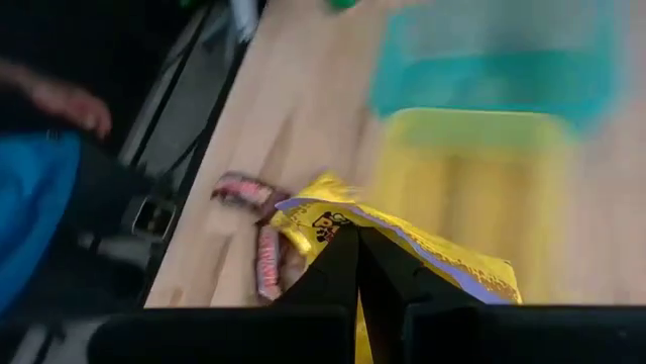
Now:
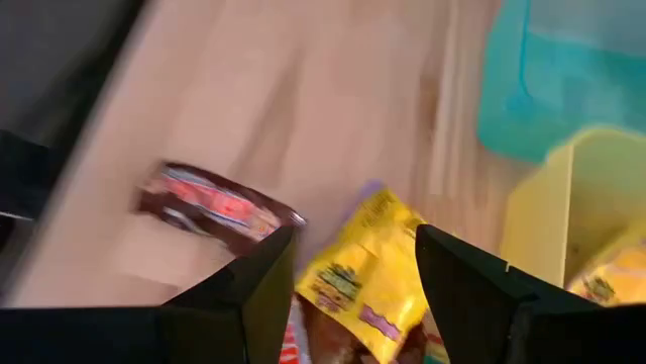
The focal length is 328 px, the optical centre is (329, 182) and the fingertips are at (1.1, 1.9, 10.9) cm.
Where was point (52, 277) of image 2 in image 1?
[181, 237]
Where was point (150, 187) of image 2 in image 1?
[217, 186]
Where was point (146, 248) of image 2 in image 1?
[217, 218]
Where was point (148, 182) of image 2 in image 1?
[217, 184]
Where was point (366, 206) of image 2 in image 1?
[313, 178]
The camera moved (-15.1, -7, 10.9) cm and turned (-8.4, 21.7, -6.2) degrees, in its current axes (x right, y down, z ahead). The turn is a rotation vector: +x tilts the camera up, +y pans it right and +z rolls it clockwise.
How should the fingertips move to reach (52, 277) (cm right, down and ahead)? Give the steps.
In image 1: (181, 237)
Lens distortion: small
Corrected for the turn = (181, 237) rotated by (8.4, -21.7, 6.2) degrees = (-11, 168)
Disparity in y = 168 − 277 = -109 px
Pixels from centre = 168 − 182 = -14 px
Depth = (focal length × move down − pixels from centre × move ahead) / disparity = (328 × (-7) − (-14) × 10.9) / (-109) = (-2296 − (-152.6)) / (-109) = -2143.4 / (-109) = 19.7 cm
Right of the camera ≈ -16.8 cm
Down from the camera ≈ 5.8 cm
Offset = (right, down, depth) − fingertips = (-16.8, 5.8, 19.7) − (1.1, 1.9, 10.9) = (-17.9, 3.9, 8.8) cm
Is that point where the fingertips would close? no
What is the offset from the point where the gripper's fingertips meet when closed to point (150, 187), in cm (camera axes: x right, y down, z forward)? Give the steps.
In image 1: (217, 186)
Lens distortion: small
Corrected for the turn = (217, 186) rotated by (8.4, -21.7, 6.2) degrees = (49, 109)
Disparity in x = 49 − 150 = -101 px
Pixels from centre = 49 − 329 = -280 px
Depth = (focal length × move right − pixels from centre × move ahead) / disparity = (328 × (-15.1) − (-280) × 10.9) / (-101) = (-4952.8 − (-3052)) / (-101) = -1900.8 / (-101) = 18.8 cm
Right of the camera = (x − centre x) × depth / focal length = (150 − 329) × 18.8 / 328 = -10.3 cm
Down from the camera = (y − centre y) × depth / focal length = (187 − 182) × 18.8 / 328 = 0.3 cm
Offset = (right, down, depth) − fingertips = (-10.3, 0.3, 18.8) − (1.1, 1.9, 10.9) = (-11.4, -1.6, 7.9) cm
Is that point where the fingertips would close? no
